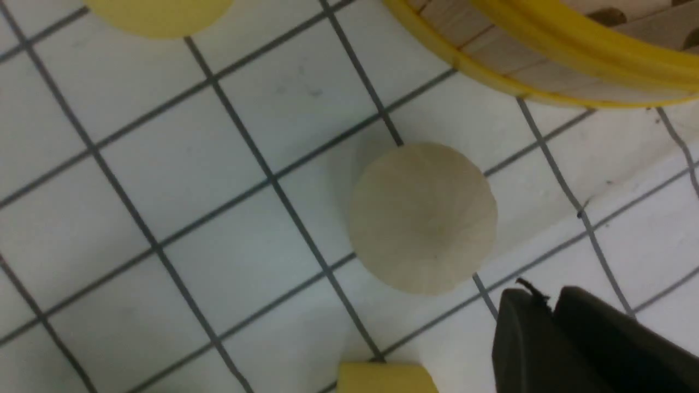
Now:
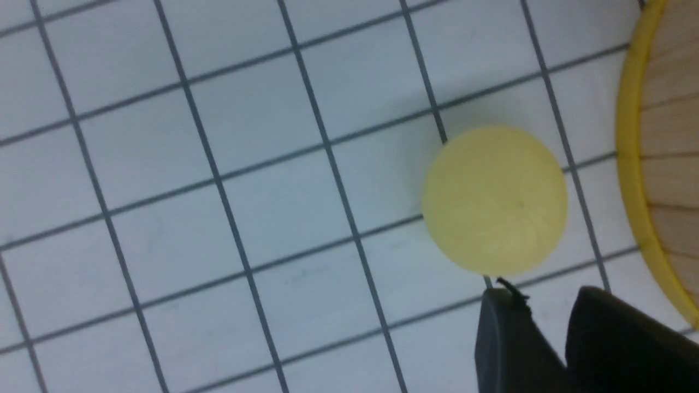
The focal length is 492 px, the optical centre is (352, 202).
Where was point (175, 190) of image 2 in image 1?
out of view
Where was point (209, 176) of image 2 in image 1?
out of view
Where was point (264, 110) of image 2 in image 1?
out of view
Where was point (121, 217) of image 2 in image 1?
out of view
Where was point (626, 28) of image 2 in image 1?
out of view
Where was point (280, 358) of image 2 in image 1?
out of view
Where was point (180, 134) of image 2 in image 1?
out of view
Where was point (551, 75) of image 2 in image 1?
out of view
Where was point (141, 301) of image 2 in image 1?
out of view
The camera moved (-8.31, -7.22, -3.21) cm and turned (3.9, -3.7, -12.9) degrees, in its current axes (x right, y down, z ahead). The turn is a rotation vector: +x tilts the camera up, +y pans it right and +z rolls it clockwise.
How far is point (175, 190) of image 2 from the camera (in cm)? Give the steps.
Match in image 1: out of view, so can't triangulate
Estimated depth ≈ 21.2 cm
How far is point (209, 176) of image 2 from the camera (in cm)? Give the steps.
Match in image 1: out of view, so can't triangulate
Estimated depth ≈ 21.2 cm
